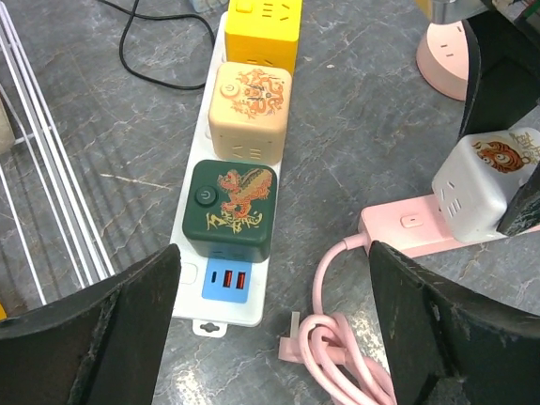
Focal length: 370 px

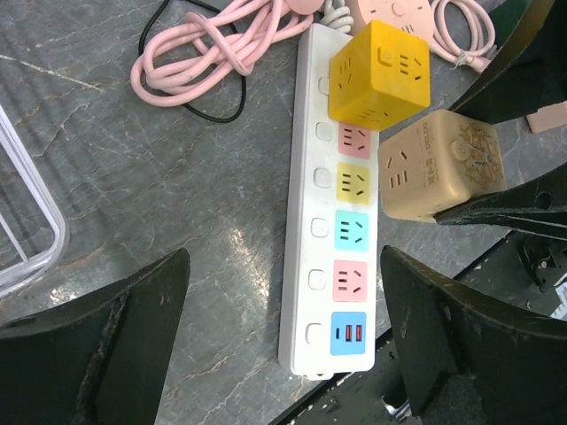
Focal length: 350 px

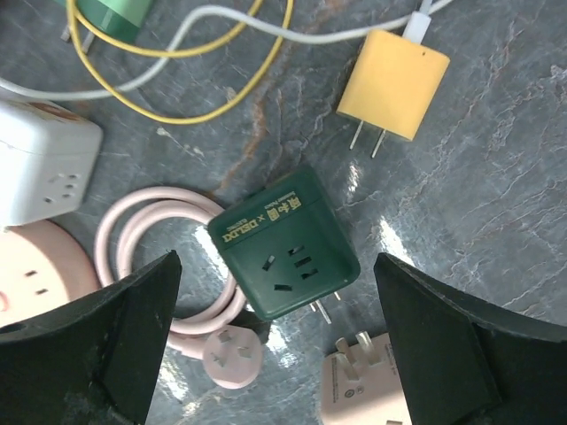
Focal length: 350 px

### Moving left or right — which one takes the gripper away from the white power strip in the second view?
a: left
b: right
a

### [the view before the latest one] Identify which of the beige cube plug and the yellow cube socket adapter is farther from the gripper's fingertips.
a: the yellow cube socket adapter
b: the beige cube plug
a

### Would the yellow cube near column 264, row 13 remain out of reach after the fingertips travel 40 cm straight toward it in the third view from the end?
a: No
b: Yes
a

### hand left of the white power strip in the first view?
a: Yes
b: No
b

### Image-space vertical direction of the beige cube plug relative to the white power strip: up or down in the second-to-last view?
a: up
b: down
a

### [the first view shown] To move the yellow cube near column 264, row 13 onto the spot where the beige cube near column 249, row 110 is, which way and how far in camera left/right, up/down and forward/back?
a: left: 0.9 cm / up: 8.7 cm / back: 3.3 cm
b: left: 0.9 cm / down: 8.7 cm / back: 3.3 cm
b

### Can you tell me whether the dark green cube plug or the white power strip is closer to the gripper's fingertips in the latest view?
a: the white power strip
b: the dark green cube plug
b

